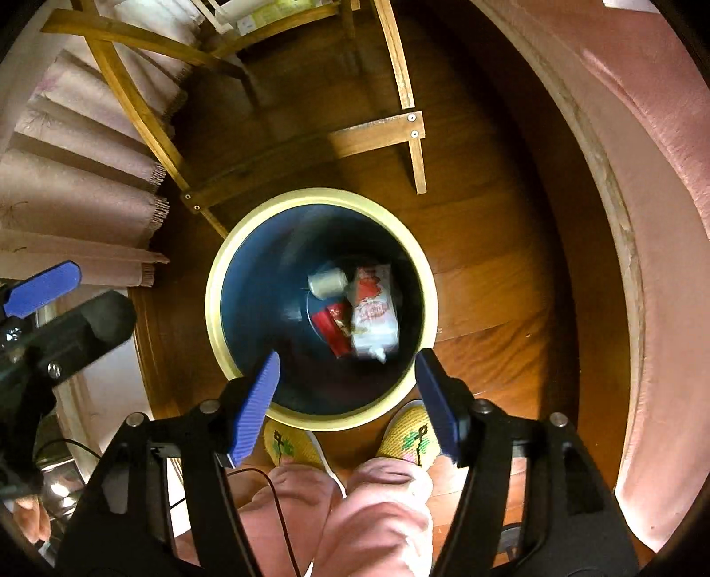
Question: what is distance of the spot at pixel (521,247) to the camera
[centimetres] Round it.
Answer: 45 centimeters

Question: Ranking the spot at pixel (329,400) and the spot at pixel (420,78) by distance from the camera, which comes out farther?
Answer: the spot at pixel (420,78)

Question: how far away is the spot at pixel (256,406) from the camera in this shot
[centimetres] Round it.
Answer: 9 centimeters

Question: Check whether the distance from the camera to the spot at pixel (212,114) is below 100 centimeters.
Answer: yep

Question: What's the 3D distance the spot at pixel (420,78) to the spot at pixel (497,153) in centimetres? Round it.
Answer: 26 centimeters

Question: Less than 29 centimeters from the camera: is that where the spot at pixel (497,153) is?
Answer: nope

